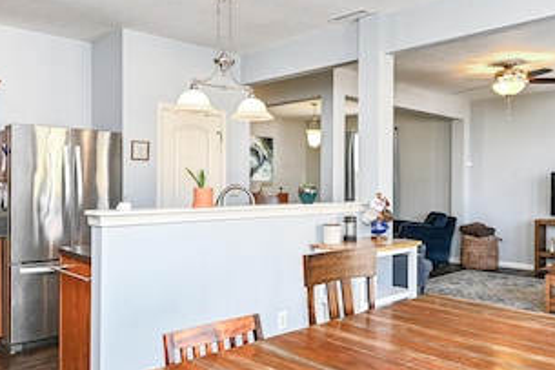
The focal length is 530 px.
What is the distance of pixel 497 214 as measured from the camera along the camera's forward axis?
329 inches

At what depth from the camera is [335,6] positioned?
4.16 metres

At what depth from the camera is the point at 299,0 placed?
405 cm

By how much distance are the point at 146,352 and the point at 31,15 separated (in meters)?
2.99

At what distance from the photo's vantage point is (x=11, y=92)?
15.7 ft

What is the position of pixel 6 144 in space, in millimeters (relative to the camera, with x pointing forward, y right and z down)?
(4175, -2101, -309)

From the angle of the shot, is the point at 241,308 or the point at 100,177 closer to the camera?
the point at 241,308

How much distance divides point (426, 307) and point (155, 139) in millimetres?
3434

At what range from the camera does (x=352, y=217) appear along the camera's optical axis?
4119 mm

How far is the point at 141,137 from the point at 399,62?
294 cm

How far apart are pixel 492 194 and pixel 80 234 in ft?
21.1

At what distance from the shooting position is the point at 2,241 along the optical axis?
13.9 ft

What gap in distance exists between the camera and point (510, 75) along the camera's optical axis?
5535 mm

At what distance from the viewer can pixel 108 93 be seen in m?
5.03

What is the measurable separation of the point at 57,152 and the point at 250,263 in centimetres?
193

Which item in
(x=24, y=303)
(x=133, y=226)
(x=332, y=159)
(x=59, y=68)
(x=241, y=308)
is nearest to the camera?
(x=133, y=226)

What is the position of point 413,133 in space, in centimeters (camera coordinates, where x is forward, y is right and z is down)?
(945, 243, -90)

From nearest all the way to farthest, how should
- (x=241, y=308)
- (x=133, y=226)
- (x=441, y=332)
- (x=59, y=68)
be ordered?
(x=441, y=332), (x=133, y=226), (x=241, y=308), (x=59, y=68)

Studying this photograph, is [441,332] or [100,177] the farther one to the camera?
[100,177]

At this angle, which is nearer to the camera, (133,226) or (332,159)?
(133,226)

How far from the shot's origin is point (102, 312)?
2820mm

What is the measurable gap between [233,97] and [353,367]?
4.51 metres

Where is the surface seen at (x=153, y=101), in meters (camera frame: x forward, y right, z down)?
(5.04, -1.16, -0.78)
